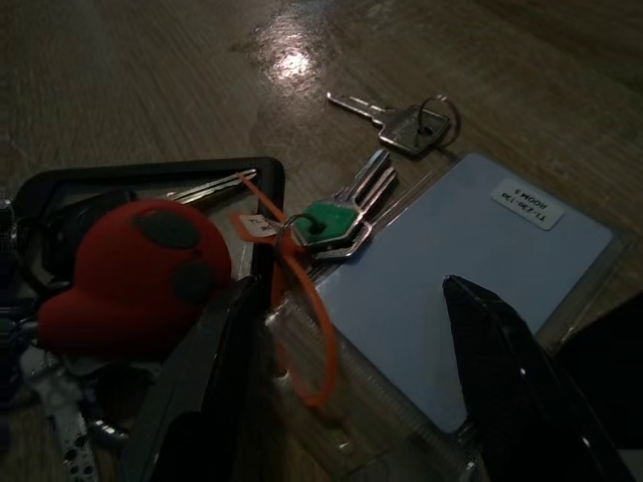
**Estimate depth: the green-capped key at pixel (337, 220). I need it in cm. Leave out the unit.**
12.6

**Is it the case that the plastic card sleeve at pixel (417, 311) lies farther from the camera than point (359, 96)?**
No.

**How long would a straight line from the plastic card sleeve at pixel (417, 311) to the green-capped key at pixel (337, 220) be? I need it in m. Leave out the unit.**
0.037

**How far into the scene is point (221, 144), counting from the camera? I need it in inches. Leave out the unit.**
6.8

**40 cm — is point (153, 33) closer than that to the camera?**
Yes.

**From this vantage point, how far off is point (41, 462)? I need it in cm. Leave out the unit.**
10.5

